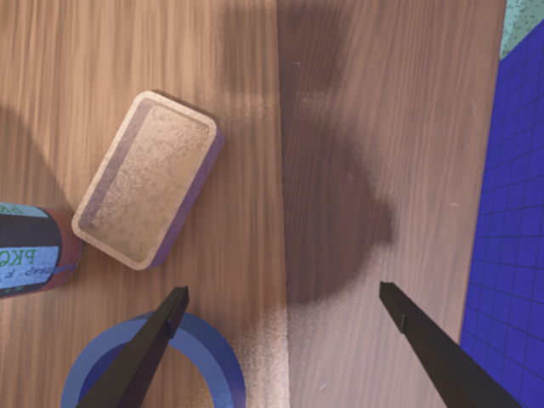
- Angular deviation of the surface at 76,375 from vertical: 90 degrees
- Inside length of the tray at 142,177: 3.5 inches
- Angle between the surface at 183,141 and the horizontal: 0 degrees
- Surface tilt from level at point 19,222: 90 degrees
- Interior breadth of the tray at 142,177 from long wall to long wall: 2.0 inches
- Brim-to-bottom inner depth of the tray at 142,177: 0.5 inches
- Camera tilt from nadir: 11 degrees
